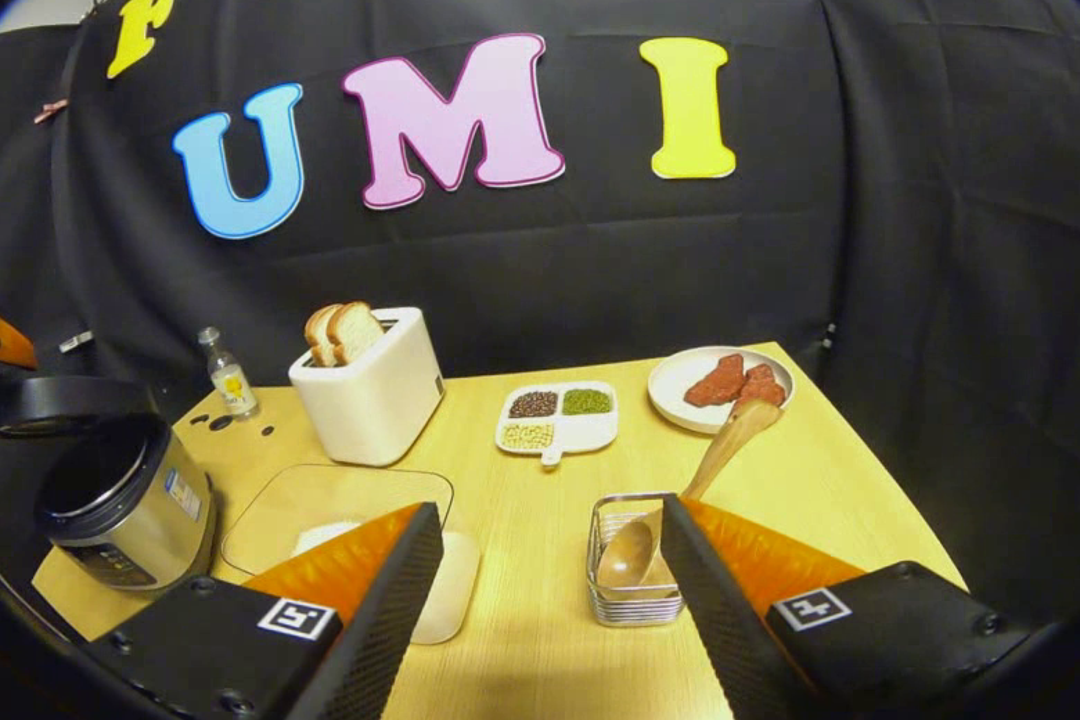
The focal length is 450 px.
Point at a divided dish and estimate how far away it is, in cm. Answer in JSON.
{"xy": [557, 420], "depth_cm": 55.6}
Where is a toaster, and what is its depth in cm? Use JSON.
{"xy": [369, 392], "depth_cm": 47.7}
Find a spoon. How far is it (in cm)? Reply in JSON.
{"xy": [626, 554], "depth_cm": 28.4}
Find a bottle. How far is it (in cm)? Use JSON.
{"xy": [225, 371], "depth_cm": 60.1}
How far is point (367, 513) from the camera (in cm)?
42.6
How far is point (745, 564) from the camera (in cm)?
8.8
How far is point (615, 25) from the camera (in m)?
0.626
